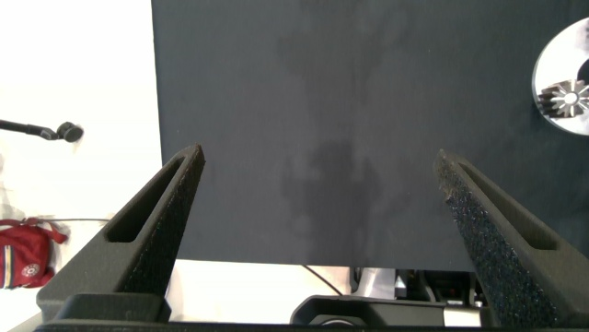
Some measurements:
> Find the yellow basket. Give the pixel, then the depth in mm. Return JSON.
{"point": null, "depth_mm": null}
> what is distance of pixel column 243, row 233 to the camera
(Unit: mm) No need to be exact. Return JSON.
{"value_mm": 458}
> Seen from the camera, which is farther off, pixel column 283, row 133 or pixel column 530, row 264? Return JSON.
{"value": "pixel column 283, row 133"}
